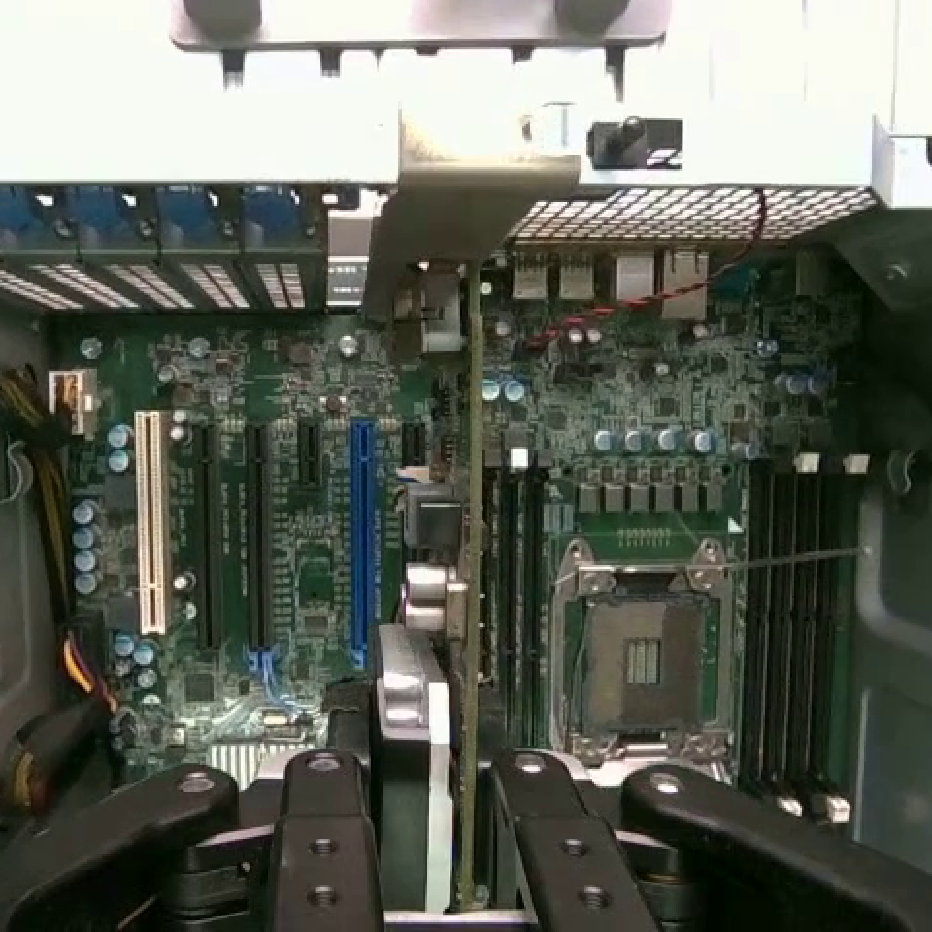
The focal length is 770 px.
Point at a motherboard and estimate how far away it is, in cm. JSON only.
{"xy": [253, 451], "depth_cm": 30.0}
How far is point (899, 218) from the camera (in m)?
0.222
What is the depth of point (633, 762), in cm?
31.2
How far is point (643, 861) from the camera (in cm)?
9.6
